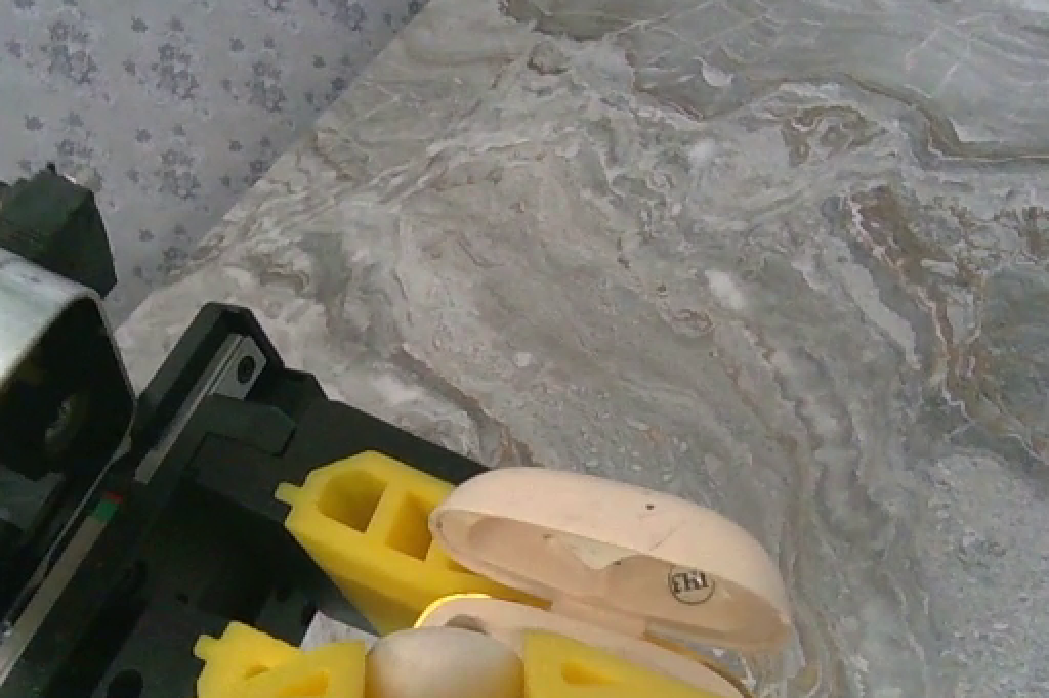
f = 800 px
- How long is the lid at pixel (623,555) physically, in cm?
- 4.9 cm
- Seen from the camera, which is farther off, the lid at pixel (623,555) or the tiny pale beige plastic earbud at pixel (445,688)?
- the lid
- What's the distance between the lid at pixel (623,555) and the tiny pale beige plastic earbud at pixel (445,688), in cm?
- 3.6 cm
